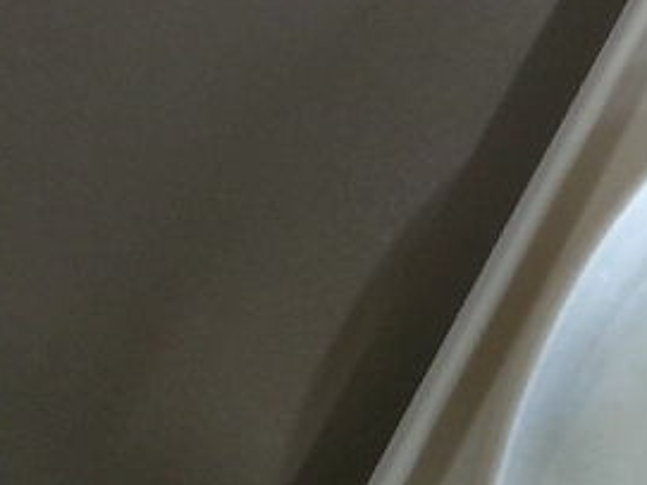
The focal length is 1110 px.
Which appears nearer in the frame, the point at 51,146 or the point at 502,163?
the point at 51,146

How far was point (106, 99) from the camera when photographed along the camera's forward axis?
0.161 meters

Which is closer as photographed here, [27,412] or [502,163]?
[27,412]

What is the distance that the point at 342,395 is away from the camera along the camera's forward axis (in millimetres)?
173

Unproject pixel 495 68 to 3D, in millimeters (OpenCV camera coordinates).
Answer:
(29, -29, 185)

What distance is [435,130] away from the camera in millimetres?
180

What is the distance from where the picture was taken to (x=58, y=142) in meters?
0.159

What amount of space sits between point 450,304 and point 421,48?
0.042 m

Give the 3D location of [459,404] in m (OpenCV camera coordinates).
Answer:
(0.023, 0.027, 0.185)

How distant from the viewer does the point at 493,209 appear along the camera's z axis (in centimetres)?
18.5

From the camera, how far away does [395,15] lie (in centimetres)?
17.9

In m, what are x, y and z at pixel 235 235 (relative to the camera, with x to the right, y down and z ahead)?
(-0.013, -0.001, 0.167)

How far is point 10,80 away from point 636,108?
0.363ft

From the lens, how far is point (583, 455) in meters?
0.190

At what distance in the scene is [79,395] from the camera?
0.159 m

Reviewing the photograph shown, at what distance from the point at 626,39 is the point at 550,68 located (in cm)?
1.9

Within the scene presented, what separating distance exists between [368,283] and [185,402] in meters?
0.033

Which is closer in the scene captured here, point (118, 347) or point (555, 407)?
point (118, 347)

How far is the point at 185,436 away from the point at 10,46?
5.9cm

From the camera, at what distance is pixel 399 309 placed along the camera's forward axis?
0.177 meters

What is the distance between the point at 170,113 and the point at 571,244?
0.072 m
